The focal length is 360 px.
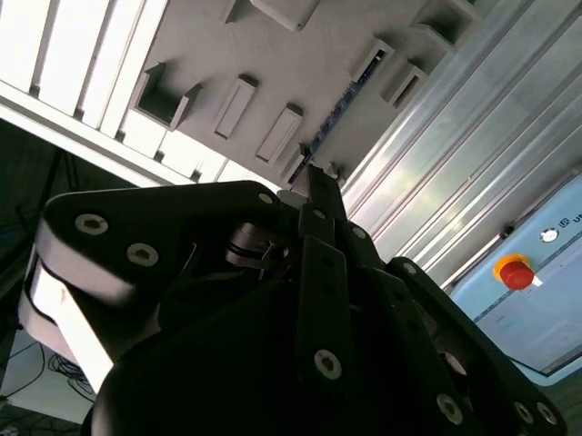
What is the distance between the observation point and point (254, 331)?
0.242 feet

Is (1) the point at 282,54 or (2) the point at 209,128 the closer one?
(1) the point at 282,54

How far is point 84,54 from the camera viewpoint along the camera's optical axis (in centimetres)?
30.4

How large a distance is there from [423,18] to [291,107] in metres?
0.126

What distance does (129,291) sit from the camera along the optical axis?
0.069 metres

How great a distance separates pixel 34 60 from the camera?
0.307 meters

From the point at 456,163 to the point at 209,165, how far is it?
244mm

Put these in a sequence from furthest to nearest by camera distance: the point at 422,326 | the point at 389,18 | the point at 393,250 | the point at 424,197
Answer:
the point at 393,250 > the point at 424,197 > the point at 389,18 > the point at 422,326

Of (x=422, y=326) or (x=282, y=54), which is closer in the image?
(x=422, y=326)

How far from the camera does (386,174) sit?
14.16 inches

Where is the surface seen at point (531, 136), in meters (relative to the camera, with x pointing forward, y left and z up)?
(0.336, -0.228, 0.074)

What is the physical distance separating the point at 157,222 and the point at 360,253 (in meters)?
0.065

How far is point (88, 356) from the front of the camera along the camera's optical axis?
71 mm

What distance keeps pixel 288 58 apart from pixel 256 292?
10.25 inches

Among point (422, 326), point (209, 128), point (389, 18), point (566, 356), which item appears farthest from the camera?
point (566, 356)

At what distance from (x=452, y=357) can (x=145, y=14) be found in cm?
31.9

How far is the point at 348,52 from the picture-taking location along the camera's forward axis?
0.969ft

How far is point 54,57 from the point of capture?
0.306 m

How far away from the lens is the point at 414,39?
0.290 meters

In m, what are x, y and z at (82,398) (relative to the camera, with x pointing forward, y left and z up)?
(1.758, 1.026, -0.906)

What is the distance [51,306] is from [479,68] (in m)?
0.345

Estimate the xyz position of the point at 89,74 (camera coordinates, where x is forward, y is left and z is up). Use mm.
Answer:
(312, 176, 124)

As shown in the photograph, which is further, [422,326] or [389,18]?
[389,18]
